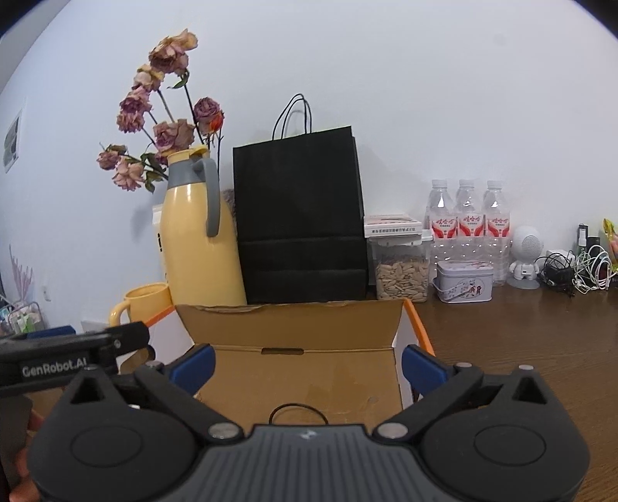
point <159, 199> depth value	73 cm
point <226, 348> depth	39 cm
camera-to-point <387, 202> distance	59 cm
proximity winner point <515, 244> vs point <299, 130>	point <515, 244>
